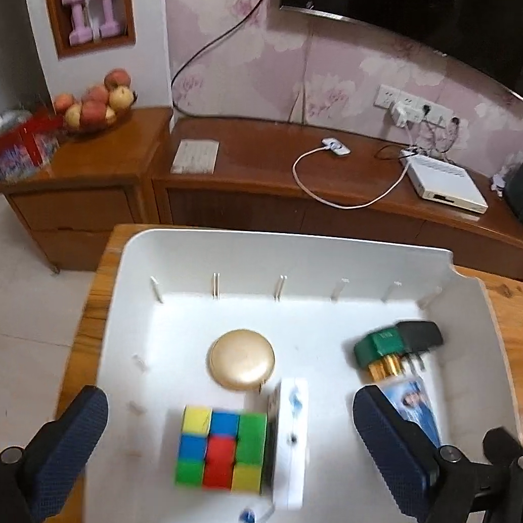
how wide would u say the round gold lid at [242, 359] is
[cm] 5.7cm
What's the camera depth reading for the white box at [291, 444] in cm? 18.3cm
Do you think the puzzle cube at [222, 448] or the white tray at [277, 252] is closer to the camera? the puzzle cube
